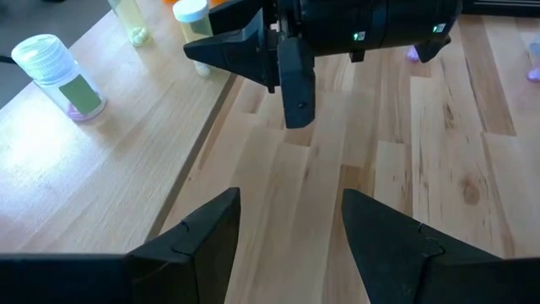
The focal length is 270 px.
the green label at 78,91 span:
2.8cm
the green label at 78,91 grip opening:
1.8cm
